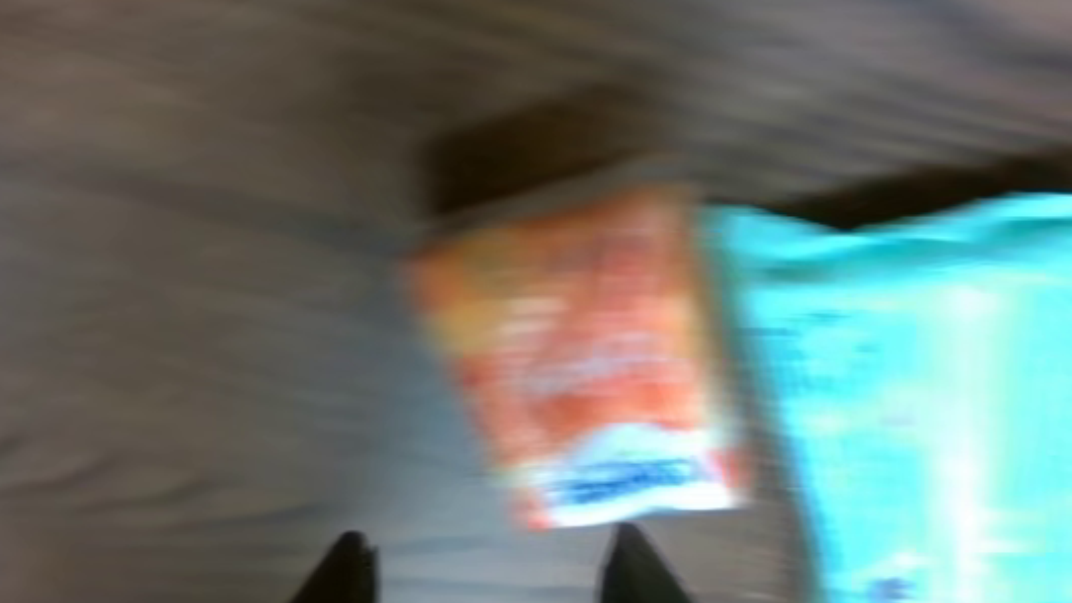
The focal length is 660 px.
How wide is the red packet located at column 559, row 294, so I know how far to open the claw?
4.9 centimeters

